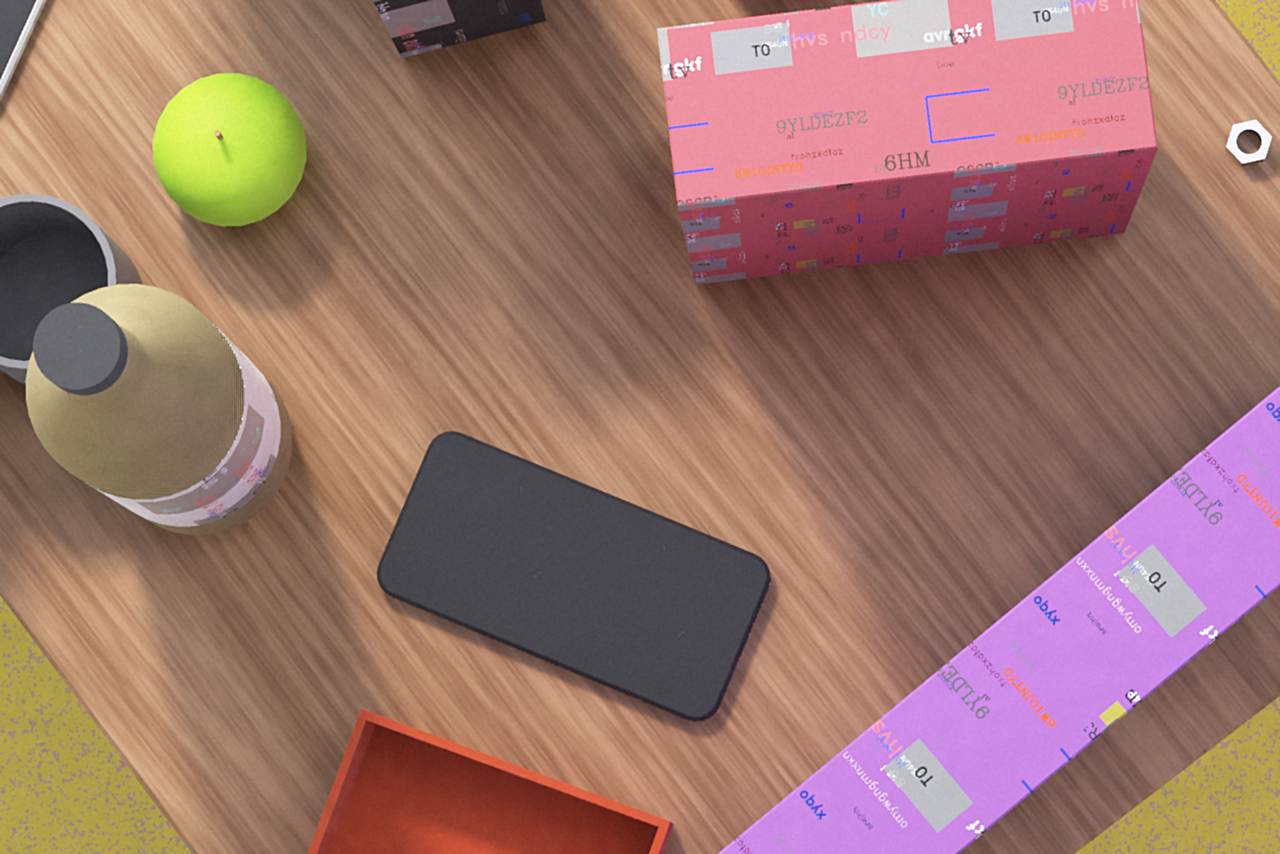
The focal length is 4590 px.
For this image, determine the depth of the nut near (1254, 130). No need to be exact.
1.9 m
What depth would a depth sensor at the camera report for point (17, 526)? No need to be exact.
1.9 m
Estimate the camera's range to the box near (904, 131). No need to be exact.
1.7 m
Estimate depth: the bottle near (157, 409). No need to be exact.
1.6 m
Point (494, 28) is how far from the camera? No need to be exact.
1.9 m
